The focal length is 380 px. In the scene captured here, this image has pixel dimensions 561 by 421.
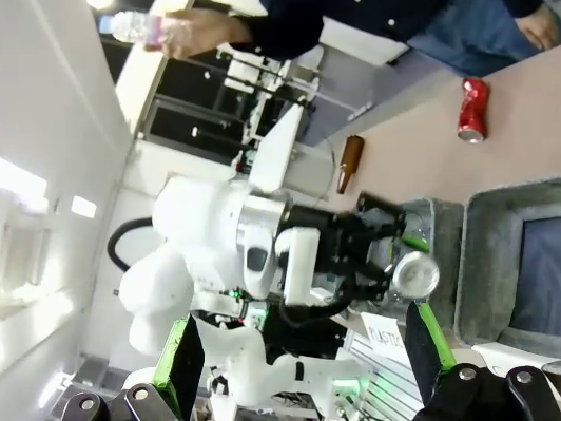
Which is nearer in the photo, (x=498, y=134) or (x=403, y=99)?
(x=498, y=134)

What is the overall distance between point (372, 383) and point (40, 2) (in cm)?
283.8

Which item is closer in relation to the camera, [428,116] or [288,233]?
[288,233]

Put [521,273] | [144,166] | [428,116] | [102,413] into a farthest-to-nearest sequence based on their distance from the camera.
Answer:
1. [144,166]
2. [428,116]
3. [521,273]
4. [102,413]

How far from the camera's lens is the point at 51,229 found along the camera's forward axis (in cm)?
326.4

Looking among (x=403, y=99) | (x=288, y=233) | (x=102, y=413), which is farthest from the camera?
(x=403, y=99)

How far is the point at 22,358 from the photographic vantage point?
2.812 metres

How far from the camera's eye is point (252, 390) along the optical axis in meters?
0.992

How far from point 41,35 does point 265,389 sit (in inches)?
104.92

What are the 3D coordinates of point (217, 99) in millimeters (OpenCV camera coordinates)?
(-1090, -1927, 6463)

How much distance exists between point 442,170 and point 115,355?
5.901 meters

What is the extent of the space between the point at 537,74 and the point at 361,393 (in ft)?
3.029

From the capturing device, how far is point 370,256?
0.481 meters

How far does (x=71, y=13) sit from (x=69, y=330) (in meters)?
3.799

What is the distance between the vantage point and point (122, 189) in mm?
5910

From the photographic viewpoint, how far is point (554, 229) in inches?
17.62

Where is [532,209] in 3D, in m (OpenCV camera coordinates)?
(0.366, -0.006, 0.480)

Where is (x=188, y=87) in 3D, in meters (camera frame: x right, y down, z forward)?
(-1.606, -2.156, 6.369)

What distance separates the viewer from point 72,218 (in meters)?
3.891

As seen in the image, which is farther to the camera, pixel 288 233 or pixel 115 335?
pixel 115 335

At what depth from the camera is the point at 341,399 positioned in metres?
1.018

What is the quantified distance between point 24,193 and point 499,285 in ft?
10.247

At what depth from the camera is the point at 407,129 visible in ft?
3.142
